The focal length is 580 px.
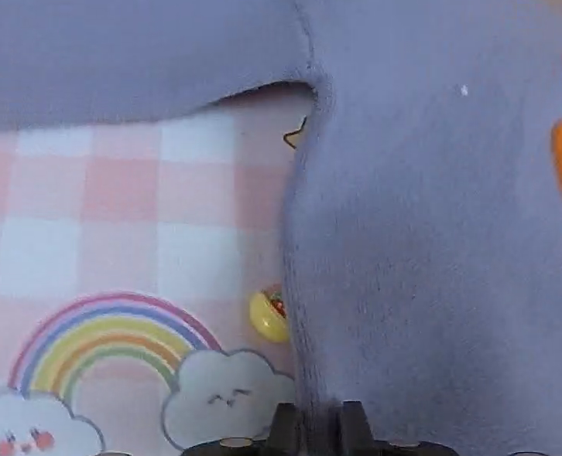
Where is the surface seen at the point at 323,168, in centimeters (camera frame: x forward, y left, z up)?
(20.2, -1.5, 2.1)

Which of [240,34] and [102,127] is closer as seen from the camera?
[102,127]

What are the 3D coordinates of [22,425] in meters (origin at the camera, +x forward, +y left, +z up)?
(0.147, 0.075, -0.055)

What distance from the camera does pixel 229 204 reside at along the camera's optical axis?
0.649 feet

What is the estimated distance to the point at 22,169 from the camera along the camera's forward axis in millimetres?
184

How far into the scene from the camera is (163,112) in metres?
0.208

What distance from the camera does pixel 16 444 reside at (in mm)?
143

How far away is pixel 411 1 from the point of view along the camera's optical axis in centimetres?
25.8

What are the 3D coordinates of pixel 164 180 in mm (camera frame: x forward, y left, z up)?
(196, 40, 17)

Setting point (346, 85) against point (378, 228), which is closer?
point (378, 228)

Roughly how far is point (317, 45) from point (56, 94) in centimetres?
10.5

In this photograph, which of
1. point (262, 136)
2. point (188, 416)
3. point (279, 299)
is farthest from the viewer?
point (262, 136)

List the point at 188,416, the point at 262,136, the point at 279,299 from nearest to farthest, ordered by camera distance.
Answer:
the point at 188,416 < the point at 279,299 < the point at 262,136

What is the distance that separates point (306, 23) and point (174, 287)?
128 millimetres

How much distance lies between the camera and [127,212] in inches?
7.34

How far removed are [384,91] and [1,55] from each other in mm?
152

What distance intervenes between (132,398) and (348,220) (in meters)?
0.090

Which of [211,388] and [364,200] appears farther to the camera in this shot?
[364,200]

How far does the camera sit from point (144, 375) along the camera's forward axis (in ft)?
0.535

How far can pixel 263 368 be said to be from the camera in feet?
0.567

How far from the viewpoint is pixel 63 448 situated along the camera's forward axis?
0.146 meters
